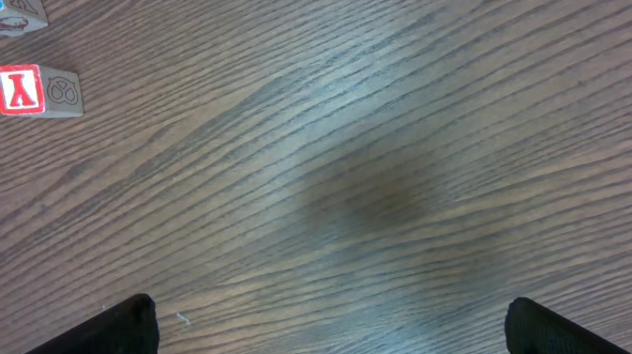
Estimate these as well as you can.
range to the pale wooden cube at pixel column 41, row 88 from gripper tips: 9.5in.
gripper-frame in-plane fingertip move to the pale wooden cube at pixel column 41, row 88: 7.4in left and 1.5in up.
